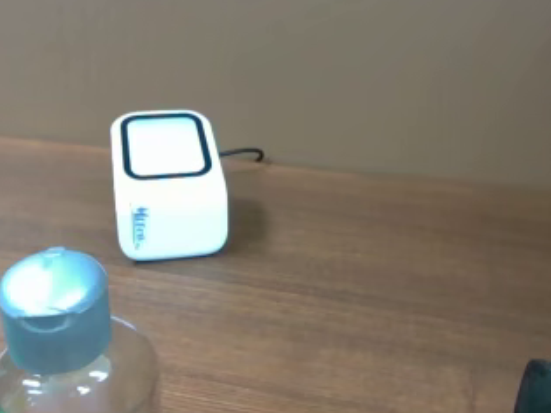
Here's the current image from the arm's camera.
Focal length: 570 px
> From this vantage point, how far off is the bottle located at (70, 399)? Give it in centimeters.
Close to 16.9cm.
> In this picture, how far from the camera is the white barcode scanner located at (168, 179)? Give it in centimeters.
Roughly 46.4cm.
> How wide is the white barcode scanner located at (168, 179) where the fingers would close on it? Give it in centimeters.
I'd put it at 9.1cm.
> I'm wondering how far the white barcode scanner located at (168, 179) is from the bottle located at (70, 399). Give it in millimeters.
303mm or so.
